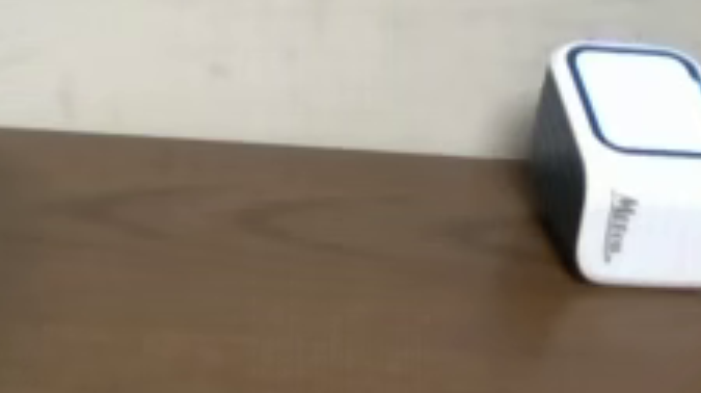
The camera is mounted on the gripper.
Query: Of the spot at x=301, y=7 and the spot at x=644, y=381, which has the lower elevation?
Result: the spot at x=644, y=381
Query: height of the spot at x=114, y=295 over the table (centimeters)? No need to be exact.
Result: 0 cm
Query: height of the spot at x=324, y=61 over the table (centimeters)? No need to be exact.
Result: 5 cm
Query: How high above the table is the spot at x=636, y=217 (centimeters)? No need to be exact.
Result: 4 cm
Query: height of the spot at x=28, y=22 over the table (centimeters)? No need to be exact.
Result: 6 cm
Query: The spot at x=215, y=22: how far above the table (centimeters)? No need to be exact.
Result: 7 cm
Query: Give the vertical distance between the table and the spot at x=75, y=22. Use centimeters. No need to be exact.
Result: 6 cm
